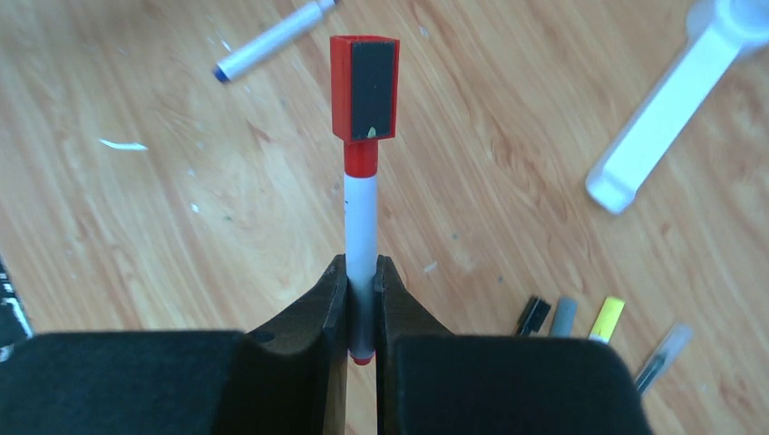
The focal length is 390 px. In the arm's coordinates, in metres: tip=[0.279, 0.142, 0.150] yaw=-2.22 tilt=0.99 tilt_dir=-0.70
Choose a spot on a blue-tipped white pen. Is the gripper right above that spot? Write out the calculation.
Blue-tipped white pen: at (303, 20)
Where the gripper would land: (359, 265)
Error right in the image ≈ -0.044 m
Error up in the image ≈ 0.182 m
Image right, in the arm's axes = (cos(yaw), sin(yaw)) = (cos(-2.22), sin(-2.22)) = (-0.605, -0.797)
Image up, in the arm's axes = (-sin(yaw), cos(yaw)) = (0.797, -0.605)
Move = error right × image right + error up × image up = -0.044 × (-0.605, -0.797) + 0.182 × (0.797, -0.605) = (0.172, -0.075) m
Target = tip + move = (0.279, 0.142) + (0.172, -0.075) = (0.451, 0.067) m
Length of the move = √(0.172² + (-0.075)²) = 0.188 m
Lined up (within 0.02 m)? 0.188 ≥ 0.02, so no
